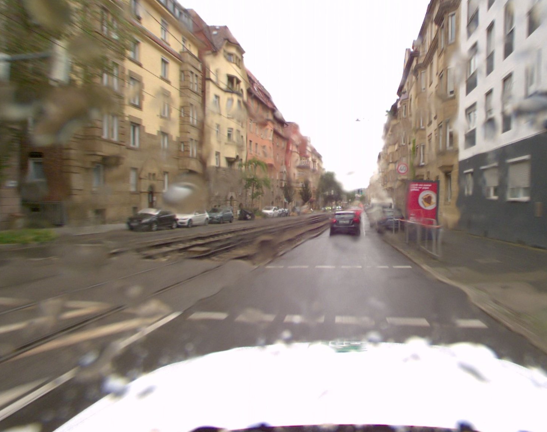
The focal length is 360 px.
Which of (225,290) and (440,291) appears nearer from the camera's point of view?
(440,291)

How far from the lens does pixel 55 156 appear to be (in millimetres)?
23888

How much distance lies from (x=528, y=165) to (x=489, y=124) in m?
4.47

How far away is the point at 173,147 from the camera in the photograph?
3494 cm

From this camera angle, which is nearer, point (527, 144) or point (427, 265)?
point (427, 265)

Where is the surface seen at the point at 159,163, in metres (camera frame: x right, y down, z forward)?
(-9.39, -4.41, 32.51)

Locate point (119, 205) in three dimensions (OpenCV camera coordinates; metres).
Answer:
(-10.71, -0.76, 27.90)

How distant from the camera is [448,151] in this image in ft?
68.6

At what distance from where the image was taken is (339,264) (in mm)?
9439

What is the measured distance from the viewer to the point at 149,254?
12128 millimetres

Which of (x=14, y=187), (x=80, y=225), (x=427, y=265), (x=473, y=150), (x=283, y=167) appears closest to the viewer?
(x=427, y=265)

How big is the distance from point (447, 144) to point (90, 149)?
2222 cm

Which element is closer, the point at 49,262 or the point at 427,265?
the point at 427,265

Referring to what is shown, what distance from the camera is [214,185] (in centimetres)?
4414

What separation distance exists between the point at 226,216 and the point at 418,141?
762 inches

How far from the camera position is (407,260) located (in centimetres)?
955

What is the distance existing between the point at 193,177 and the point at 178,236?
69.8 ft

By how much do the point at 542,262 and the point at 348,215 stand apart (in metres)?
12.0

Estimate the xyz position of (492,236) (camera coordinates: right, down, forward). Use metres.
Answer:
(9.46, 0.90, 14.25)

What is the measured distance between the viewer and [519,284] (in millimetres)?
5683

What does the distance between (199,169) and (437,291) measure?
3428 cm

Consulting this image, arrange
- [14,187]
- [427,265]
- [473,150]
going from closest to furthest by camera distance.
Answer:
[427,265]
[473,150]
[14,187]

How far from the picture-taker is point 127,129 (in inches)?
1127
